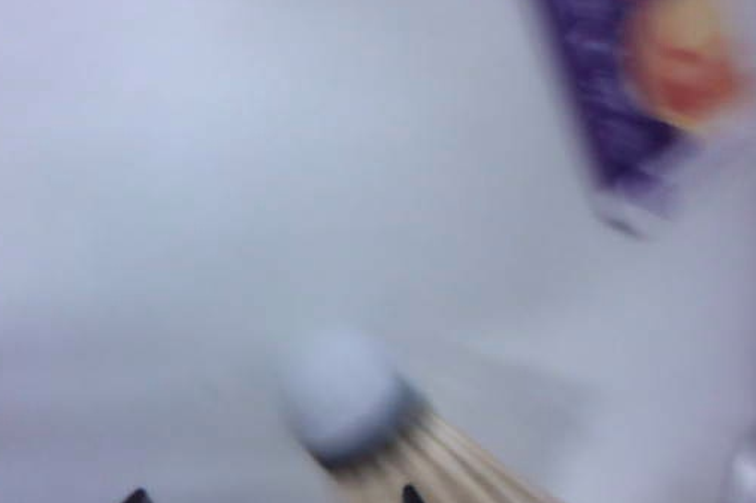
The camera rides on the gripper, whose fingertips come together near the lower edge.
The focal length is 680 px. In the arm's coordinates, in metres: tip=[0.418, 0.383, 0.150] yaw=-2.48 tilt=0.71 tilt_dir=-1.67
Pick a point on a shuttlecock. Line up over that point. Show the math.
Shuttlecock: pixel (375, 435)
Spot straight below the gripper: (173, 390)
Offset right in the picture ~ 0.048 m
Offset up in the picture ~ -0.016 m
Picture right, in the arm's axes = (cos(yaw), sin(yaw)) = (cos(-2.48), sin(-2.48)) = (-0.789, -0.614)
Picture up, in the arm's axes = (-sin(yaw), cos(yaw)) = (0.614, -0.789)
Move = offset right * picture right + offset up * picture up = 0.048 * (-0.789, -0.614) + (-0.016) * (0.614, -0.789) = (-0.048, -0.017) m
Goal = tip + move = (0.418, 0.383) + (-0.048, -0.017) = (0.370, 0.366) m
Length of the move = sqrt((-0.048)**2 + (-0.017)**2) = 0.051 m
Lined up to begin with (within 0.02 m)? 0.051 >= 0.02, so no
